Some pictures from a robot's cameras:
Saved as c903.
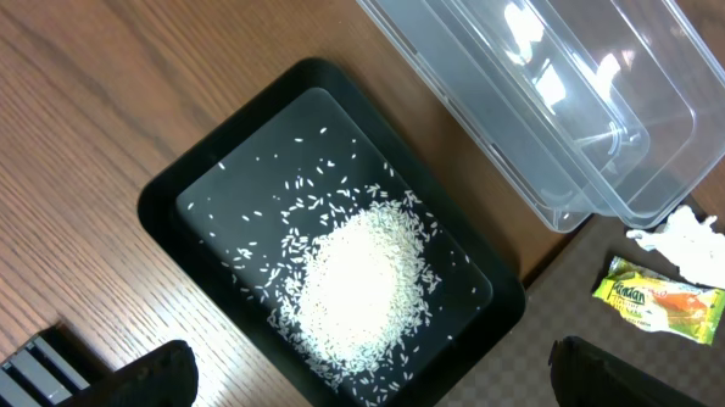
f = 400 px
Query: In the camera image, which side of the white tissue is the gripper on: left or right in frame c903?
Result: left
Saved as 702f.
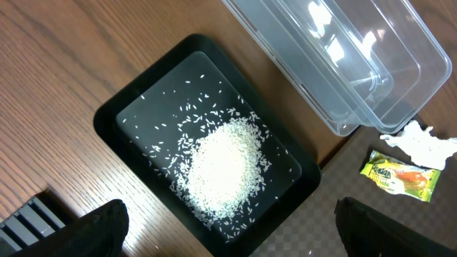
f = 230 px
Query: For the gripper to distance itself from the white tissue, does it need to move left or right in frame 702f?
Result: left
